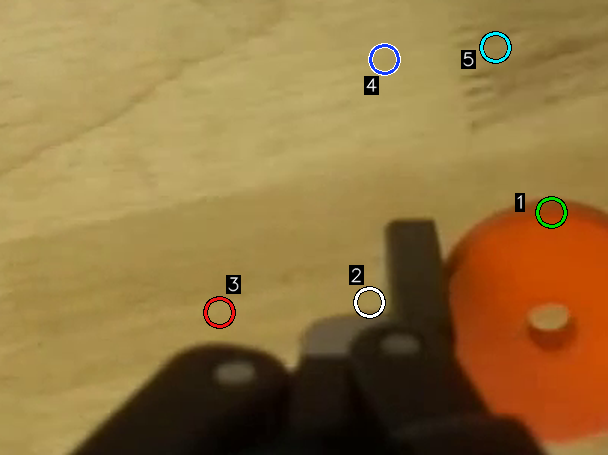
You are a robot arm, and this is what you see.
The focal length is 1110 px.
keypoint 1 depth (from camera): 0.17 metres
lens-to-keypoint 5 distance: 0.23 metres
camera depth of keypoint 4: 0.23 metres
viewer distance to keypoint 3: 0.25 metres
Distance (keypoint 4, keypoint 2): 0.05 metres
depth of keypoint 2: 0.24 metres
